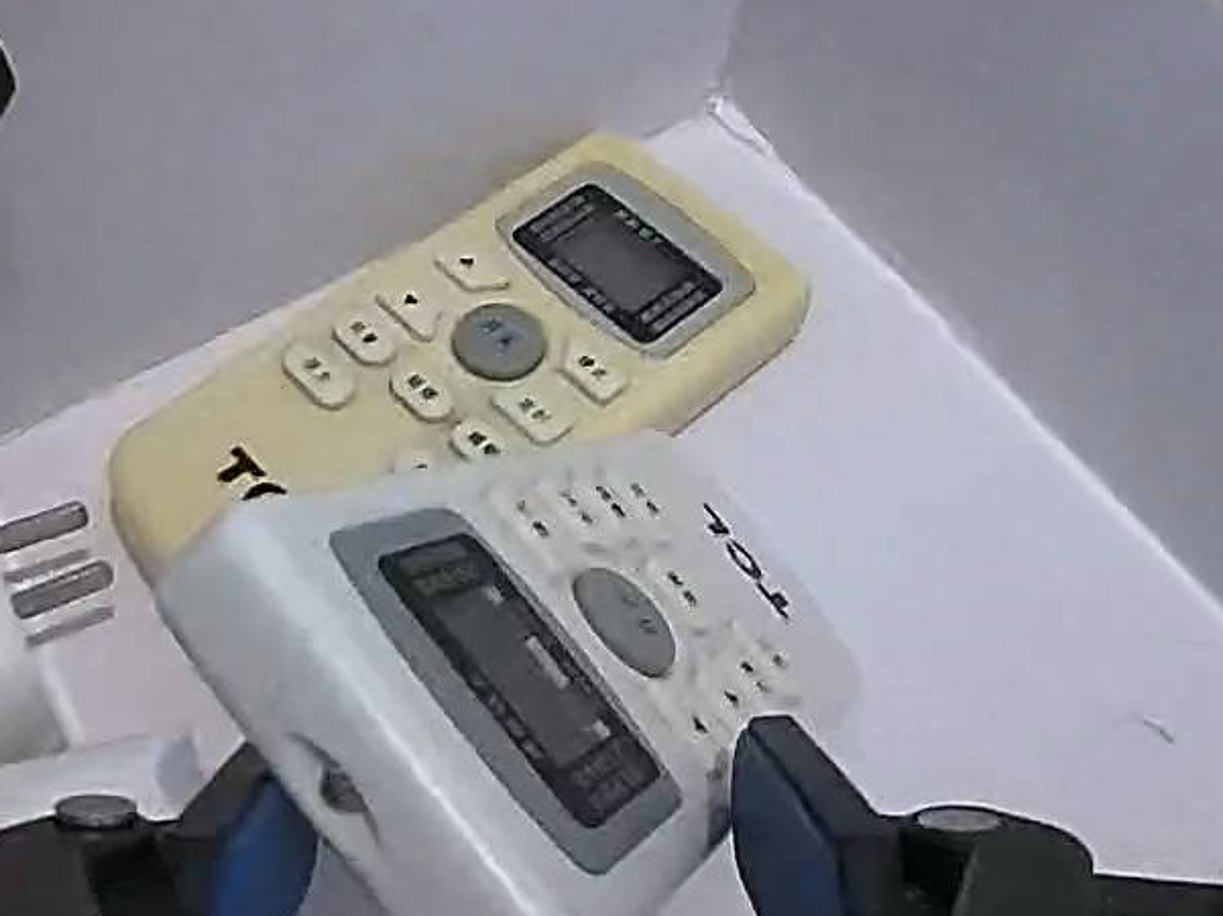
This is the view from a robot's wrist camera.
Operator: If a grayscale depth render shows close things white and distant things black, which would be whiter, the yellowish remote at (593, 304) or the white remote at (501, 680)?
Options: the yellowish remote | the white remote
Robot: the white remote
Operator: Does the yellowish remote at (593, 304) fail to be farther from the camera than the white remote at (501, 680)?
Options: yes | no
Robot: no
